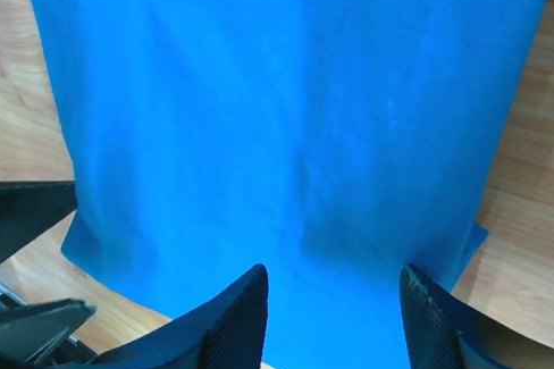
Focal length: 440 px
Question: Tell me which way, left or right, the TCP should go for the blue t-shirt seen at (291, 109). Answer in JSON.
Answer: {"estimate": "left"}

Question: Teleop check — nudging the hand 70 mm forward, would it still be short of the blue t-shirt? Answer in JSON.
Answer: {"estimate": false}

